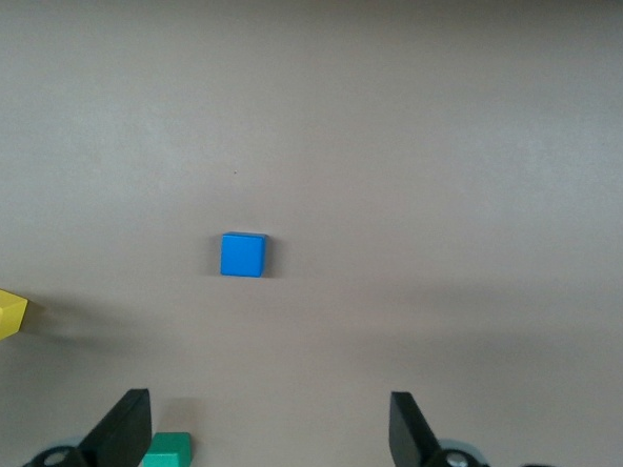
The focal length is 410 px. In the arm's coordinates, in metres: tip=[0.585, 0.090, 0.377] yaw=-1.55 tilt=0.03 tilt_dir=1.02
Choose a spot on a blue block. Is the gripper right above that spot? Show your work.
Blue block: pixel (243, 249)
Going straight down, the gripper lands at: (298, 270)
Offset right in the image ≈ -0.064 m
Offset up in the image ≈ 0.033 m
Image right, in the arm's axes = (cos(yaw), sin(yaw)) = (cos(-1.55), sin(-1.55)) = (0.021, -1.000)
Image up, in the arm's axes = (-sin(yaw), cos(yaw)) = (1.000, 0.021)
Move = offset right × image right + offset up × image up = -0.064 × (0.021, -1.000) + 0.033 × (1.000, 0.021) = (0.032, 0.065) m
Goal = tip + move = (0.585, 0.090) + (0.032, 0.065) = (0.617, 0.155) m
Length of the move = √(0.032² + 0.065²) = 0.072 m
Lined up (within 0.02 m)? 0.072 ≥ 0.02, so no
